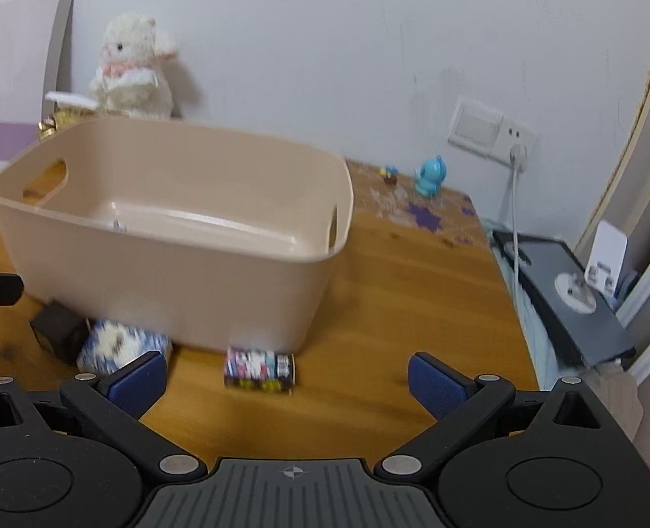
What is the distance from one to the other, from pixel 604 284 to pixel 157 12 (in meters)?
0.884

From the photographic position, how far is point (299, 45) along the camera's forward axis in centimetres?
55.8

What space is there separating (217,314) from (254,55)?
1.691 feet

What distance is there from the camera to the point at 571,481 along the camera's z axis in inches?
1.83

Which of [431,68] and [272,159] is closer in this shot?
[272,159]

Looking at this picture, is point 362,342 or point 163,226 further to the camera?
point 163,226

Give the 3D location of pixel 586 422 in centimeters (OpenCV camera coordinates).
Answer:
(6.5, 3.8, 7.0)

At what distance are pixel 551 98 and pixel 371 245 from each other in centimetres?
46.6

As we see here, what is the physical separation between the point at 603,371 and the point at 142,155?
702 mm

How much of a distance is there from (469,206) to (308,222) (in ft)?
1.217

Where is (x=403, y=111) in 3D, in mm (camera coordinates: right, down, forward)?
(140, -265, 613)

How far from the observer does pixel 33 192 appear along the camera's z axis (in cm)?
39.4

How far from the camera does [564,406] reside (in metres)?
0.077

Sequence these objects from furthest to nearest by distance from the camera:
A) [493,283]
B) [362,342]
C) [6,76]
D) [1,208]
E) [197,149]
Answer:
1. [6,76]
2. [493,283]
3. [197,149]
4. [362,342]
5. [1,208]

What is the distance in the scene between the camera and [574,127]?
1.884 feet

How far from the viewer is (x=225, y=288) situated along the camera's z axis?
0.226 metres

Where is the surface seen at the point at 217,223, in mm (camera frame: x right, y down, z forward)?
(-120, -46, 411)

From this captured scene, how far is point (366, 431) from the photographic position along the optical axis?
262 mm

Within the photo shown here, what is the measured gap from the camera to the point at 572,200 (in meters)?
0.663

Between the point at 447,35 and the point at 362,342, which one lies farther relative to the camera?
the point at 447,35

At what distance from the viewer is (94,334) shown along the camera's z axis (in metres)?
0.243

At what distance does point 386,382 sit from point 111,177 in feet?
1.204

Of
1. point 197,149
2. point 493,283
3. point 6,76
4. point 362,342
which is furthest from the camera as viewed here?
point 6,76
